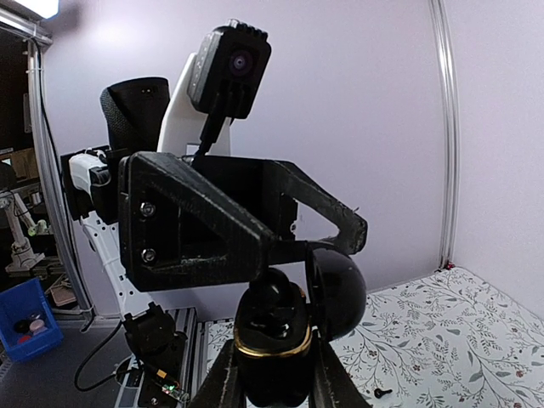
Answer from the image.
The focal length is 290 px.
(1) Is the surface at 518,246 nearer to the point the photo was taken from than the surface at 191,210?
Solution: No
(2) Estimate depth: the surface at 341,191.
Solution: Approximately 0.675m
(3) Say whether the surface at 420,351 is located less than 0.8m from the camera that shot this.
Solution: Yes
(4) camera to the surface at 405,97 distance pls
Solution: Approximately 0.643m
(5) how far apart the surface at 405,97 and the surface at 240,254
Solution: Approximately 0.707m
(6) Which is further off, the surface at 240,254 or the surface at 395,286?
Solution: The surface at 395,286
